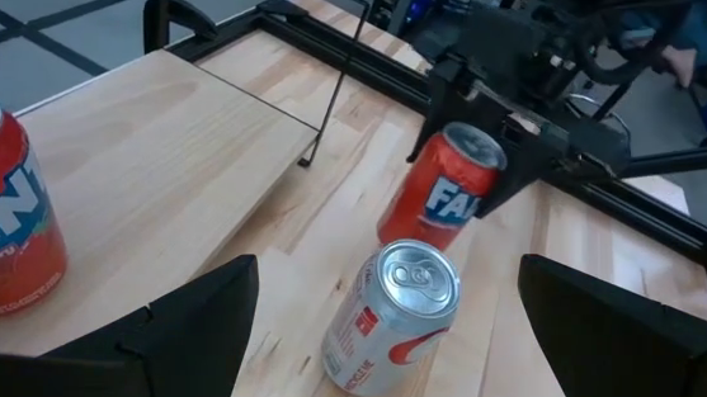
Query: What's the 3D distance the point at [175, 103] to the point at [650, 291], in centimetres? Roughly is fine.
Result: 57 cm
Query: How far would I have to move to get from the point at [136, 217] to the point at [546, 396] in a straight line, in centimetres? Roughly is fine.
Result: 36 cm
Query: At what distance from the camera does the point at [117, 195] appear, in centimetres? Roughly is fine.
Result: 30 cm
Query: Give me the range from the camera to the point at [650, 291]. [centimetres] Roughly is fine.
Result: 49 cm
Query: The point at [378, 396] vs the point at [536, 362], which is nearer the lens?
Result: the point at [378, 396]
Query: Can you tell how far the point at [136, 217] is from the camera, in centimetres? Roughly is fine.
Result: 29 cm
Query: Give the depth of the point at [175, 103] relative to the camera. [centimetres] Roughly is fine.
Result: 39 cm
Query: What's the distance to the point at [546, 396] from the camera position, in centimetres? Roughly is fine.
Result: 35 cm
